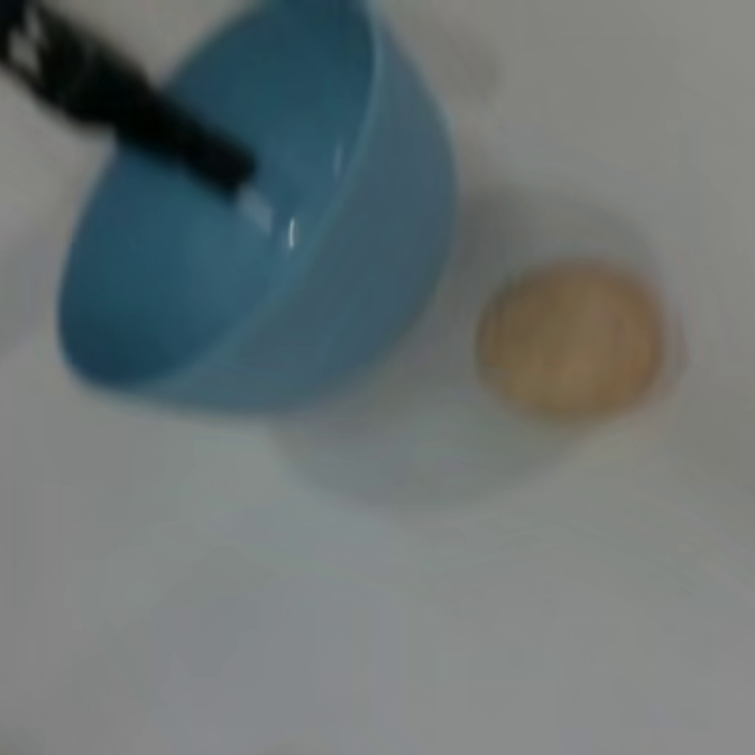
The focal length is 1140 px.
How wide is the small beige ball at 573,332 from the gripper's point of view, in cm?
The small beige ball at 573,332: about 6.3 cm.
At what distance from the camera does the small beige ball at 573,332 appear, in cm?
Around 37.6 cm.
